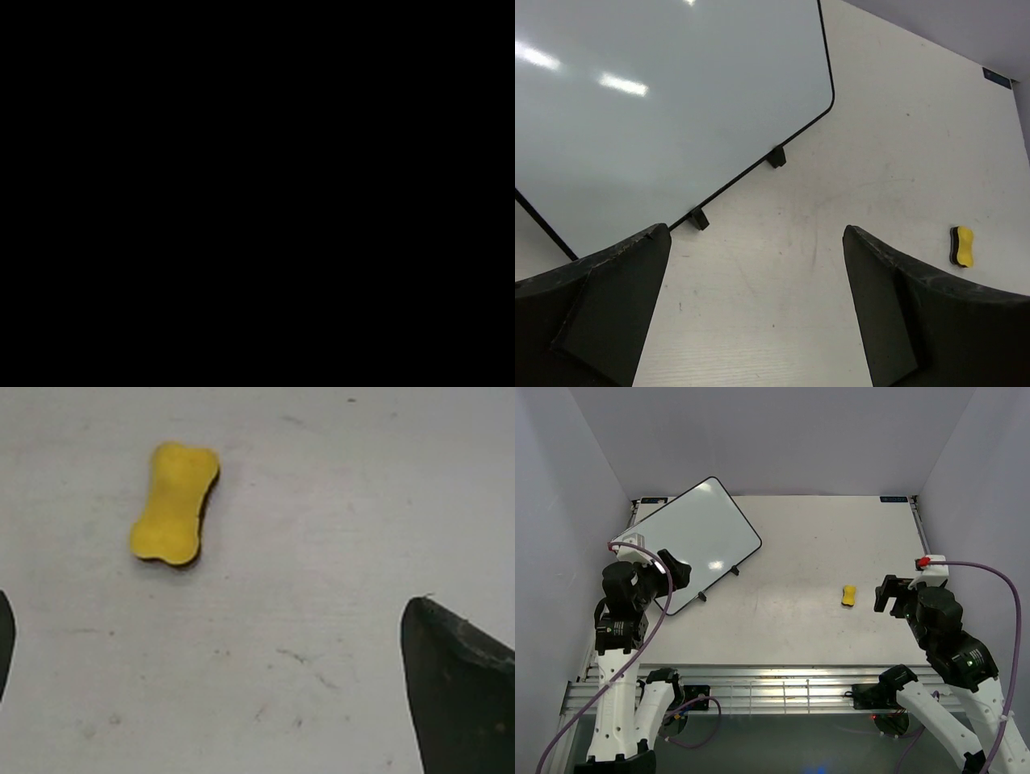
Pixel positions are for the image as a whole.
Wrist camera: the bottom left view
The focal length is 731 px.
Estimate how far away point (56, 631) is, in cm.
41.7
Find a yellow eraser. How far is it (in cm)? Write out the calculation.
Location: (175, 501)
Endpoints: (160, 561), (189, 447)
Apparent size = sqrt((189 - 160)^2 + (561 - 447)^2) = 118 px
True size: about 7.0 cm
Depth = focal length * true size / apparent size = 731 * 7.0 / 118 = 43.4 cm
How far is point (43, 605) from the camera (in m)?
0.422
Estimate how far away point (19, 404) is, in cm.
46.6
